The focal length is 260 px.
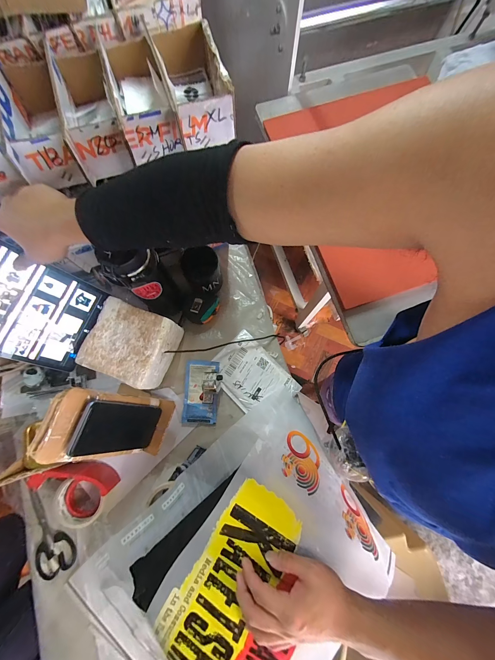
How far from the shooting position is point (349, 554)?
1.233ft

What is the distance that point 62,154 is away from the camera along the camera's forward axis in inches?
13.97

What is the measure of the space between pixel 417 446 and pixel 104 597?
0.632 m

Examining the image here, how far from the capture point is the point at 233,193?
0.228 meters

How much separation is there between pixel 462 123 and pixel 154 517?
642 mm

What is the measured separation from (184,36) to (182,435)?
70.2 cm

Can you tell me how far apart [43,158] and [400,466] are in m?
0.637

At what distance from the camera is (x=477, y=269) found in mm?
154

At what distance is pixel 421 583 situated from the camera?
77.7 cm

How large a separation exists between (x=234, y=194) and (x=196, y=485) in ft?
1.562

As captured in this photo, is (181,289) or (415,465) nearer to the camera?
(415,465)

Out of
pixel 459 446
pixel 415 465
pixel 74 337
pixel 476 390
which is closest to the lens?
pixel 476 390

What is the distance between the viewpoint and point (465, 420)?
0.692 feet

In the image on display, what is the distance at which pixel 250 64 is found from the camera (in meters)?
0.818

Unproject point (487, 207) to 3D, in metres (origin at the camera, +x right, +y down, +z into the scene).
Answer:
(0.124, -0.063, 0.132)

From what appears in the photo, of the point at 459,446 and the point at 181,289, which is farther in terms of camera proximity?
the point at 181,289

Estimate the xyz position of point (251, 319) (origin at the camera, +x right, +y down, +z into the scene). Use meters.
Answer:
(0.008, -0.024, 0.614)

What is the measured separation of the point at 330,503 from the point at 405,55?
125.0 cm

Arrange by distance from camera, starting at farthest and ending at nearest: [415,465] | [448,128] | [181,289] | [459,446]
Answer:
[181,289]
[415,465]
[459,446]
[448,128]

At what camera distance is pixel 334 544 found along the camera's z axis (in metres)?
0.379

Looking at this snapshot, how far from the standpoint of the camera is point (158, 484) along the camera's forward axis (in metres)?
0.534

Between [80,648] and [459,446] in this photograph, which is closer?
[459,446]

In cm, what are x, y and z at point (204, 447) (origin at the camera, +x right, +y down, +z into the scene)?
(-9.4, 25.5, 55.3)
